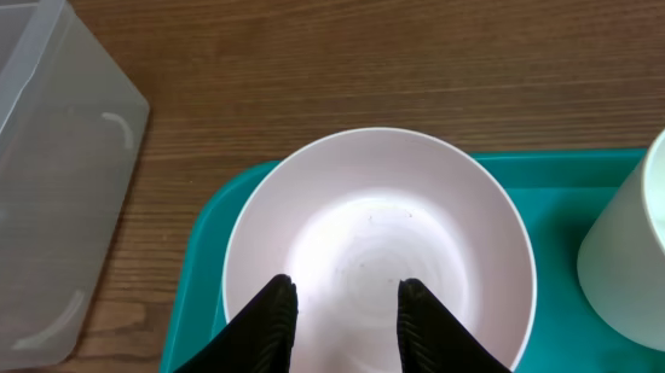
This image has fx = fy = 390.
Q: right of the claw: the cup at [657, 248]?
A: yes
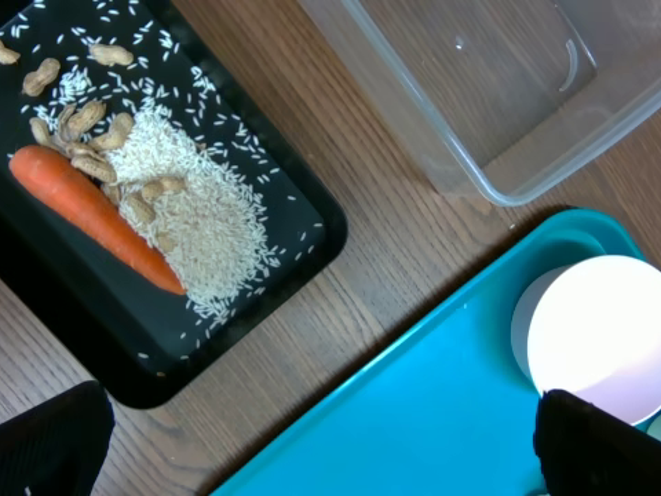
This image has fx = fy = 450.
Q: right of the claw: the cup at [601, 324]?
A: yes
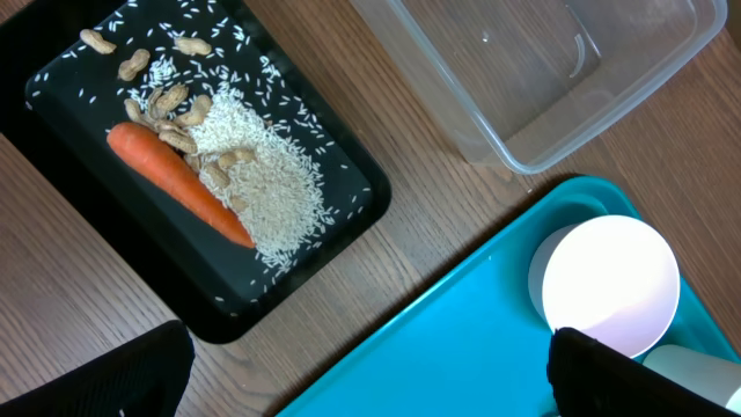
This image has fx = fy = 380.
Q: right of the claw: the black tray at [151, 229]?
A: no
